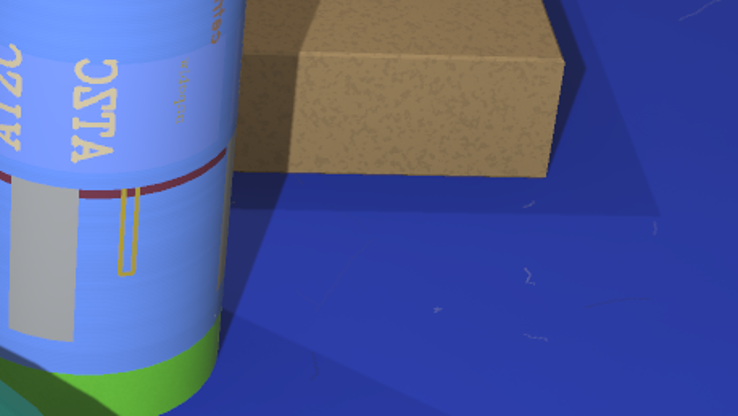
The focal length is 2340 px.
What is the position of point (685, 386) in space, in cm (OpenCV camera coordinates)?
(7.3, 4.1, 54.6)

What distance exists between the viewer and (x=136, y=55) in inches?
18.14

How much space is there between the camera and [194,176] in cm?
48.7

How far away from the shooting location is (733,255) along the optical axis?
1.946 ft

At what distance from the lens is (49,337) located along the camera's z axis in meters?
0.497

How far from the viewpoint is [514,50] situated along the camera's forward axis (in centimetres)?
59.5

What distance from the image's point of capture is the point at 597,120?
25.26 inches

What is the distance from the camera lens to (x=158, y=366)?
0.510 m

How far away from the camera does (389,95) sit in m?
0.594

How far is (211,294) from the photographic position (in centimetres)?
51.5
